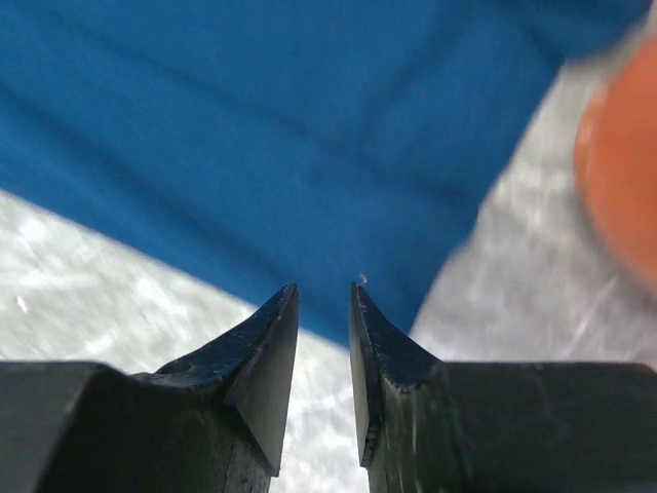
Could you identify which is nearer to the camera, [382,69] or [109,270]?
[382,69]

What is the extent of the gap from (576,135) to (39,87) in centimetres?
25.7

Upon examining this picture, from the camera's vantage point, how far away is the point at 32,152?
0.665ft

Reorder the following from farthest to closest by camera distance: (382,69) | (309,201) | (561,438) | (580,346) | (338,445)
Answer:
(338,445)
(580,346)
(309,201)
(382,69)
(561,438)

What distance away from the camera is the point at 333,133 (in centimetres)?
19.4

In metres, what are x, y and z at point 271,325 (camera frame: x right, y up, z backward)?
(-0.017, -0.021, -0.103)

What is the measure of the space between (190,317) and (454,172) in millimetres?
166

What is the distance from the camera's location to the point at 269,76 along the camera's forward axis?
0.19 meters

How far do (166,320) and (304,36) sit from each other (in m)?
0.17

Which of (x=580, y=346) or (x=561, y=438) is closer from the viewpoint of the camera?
(x=561, y=438)

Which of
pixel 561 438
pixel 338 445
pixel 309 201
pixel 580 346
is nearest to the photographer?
pixel 561 438

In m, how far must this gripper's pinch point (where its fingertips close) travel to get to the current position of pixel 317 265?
0.07

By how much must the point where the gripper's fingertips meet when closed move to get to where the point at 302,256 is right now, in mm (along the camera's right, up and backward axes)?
(-13, 12, -67)

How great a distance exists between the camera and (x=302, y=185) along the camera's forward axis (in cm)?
20.3

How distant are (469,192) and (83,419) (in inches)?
7.63

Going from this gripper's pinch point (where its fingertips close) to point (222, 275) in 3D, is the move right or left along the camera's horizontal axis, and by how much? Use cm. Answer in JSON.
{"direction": "left", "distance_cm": 5.8}

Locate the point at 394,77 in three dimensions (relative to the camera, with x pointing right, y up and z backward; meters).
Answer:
(0.027, 0.077, -0.184)

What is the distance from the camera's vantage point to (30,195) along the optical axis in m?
0.21

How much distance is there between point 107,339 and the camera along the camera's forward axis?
9.47 inches

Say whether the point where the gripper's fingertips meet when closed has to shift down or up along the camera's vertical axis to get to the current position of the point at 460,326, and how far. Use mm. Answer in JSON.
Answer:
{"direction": "down", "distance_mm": 27}

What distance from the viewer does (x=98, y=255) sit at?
0.729 ft

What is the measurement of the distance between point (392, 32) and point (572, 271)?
15.2 cm

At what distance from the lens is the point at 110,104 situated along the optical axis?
19.3 centimetres

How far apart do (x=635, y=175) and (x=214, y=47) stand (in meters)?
0.18

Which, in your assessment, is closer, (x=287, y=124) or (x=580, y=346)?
(x=287, y=124)

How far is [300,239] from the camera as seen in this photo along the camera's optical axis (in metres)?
0.21

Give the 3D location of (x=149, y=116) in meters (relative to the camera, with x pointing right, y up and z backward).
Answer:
(-0.091, 0.062, -0.195)
